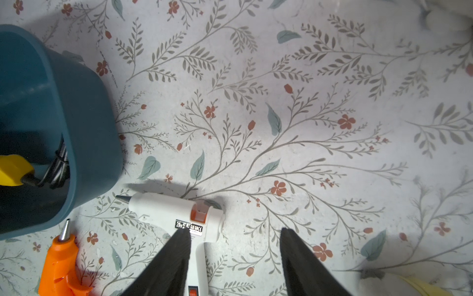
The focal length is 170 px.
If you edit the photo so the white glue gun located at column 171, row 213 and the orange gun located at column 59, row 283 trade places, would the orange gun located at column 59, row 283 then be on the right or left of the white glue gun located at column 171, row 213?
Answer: Right
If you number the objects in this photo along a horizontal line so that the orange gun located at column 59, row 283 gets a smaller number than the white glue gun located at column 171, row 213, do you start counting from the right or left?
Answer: Left
